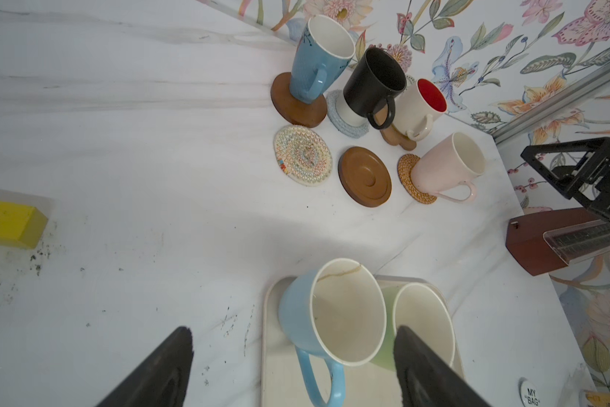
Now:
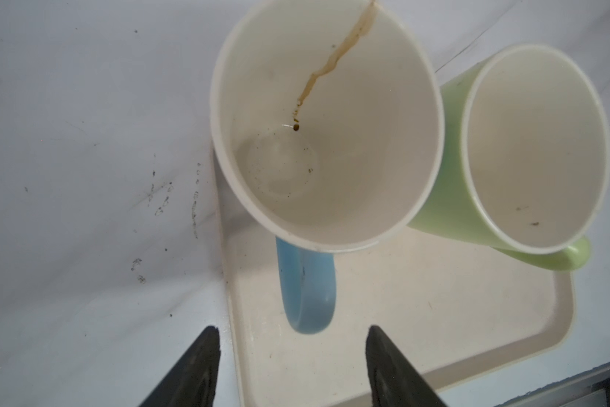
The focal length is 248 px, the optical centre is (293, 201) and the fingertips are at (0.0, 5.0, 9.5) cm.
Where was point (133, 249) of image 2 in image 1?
[206, 358]
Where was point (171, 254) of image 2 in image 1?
[227, 366]
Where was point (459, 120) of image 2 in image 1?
[391, 310]
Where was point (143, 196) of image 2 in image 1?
[219, 322]
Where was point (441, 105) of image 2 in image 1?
[384, 305]
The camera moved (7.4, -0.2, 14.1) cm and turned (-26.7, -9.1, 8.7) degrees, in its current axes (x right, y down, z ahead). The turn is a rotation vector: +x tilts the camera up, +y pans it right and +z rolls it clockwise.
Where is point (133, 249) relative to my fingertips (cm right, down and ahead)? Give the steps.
Match in image 1: (206, 358)
Lens distortion: small
Without the rotation = (206, 358) rotated by (26.7, 9.1, -8.7) degrees = (271, 229)
Shift in x = 271 - 133 = 138 px
Pixels from centre = 271 - 293 = -22 px
Depth = (focal length * move right - pixels from centre * move ahead) / shift = (248 * 7.4 - (-22) * 14.1) / 138 = (1835.2 - (-310.2)) / 138 = 2145.4 / 138 = 15.5 cm
Right of the camera ~ -10.0 cm
Down from the camera ~ 2.8 cm
Offset = (right, down, depth) - fingertips = (-10.0, 2.8, 15.5) - (0.0, 5.0, 9.5) = (-10.0, -2.2, 6.0) cm
Would the fingertips close on that exact spot? no
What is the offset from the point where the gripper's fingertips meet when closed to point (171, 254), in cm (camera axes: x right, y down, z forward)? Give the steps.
Match in image 1: (227, 366)
Lens distortion: small
Without the rotation = (227, 366) rotated by (26.7, 9.1, -8.7) degrees = (289, 233)
Shift in x = 289 - 171 = 118 px
Pixels from centre = 289 - 293 = -4 px
Depth = (focal length * move right - pixels from centre * move ahead) / shift = (248 * 7.4 - (-4) * 14.1) / 118 = (1835.2 - (-56.4)) / 118 = 1891.6 / 118 = 16.0 cm
Right of the camera = (x - centre x) * depth / focal length = (171 - 293) * 16.0 / 248 = -7.9 cm
Down from the camera = (y - centre y) * depth / focal length = (254 - 201) * 16.0 / 248 = 3.4 cm
Offset = (right, down, depth) - fingertips = (-7.9, 3.4, 16.0) - (0.0, 5.0, 9.5) = (-7.9, -1.6, 6.5) cm
Would the fingertips close on that exact spot? no
